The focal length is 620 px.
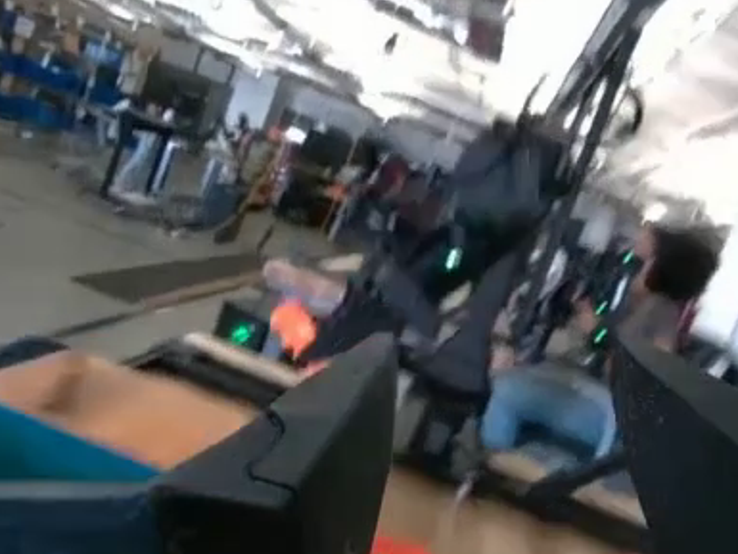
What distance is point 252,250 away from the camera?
228.62 inches

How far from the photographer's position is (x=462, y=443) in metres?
0.796

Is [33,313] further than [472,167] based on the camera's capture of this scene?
Yes

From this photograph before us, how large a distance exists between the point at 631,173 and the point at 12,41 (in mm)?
4668

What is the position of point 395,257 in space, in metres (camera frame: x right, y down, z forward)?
(0.026, -0.018, 0.563)

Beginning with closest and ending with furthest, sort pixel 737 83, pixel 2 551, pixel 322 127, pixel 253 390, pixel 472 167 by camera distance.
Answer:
pixel 2 551, pixel 472 167, pixel 253 390, pixel 737 83, pixel 322 127

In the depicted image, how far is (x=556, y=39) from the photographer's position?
4485mm

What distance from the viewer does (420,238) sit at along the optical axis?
21.45 inches

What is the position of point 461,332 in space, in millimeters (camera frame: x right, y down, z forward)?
(115, 68, 758)

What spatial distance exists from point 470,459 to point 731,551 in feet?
2.489

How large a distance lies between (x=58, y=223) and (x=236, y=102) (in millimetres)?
1690

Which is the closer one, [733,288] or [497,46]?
[733,288]

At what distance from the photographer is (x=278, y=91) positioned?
545.5 cm

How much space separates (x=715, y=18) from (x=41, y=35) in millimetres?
4853

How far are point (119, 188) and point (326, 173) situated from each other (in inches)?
69.05

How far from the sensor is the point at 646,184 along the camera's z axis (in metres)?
4.519

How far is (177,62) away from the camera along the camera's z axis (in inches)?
215.39

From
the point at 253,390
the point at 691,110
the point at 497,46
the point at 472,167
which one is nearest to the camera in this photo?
the point at 472,167

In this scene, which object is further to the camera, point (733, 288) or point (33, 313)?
point (33, 313)

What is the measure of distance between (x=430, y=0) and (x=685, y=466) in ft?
17.444

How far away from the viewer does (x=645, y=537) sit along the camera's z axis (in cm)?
74.5

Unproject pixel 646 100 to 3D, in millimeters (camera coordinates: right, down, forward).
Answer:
(2089, -1329, 4388)

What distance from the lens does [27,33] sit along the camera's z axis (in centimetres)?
490.0
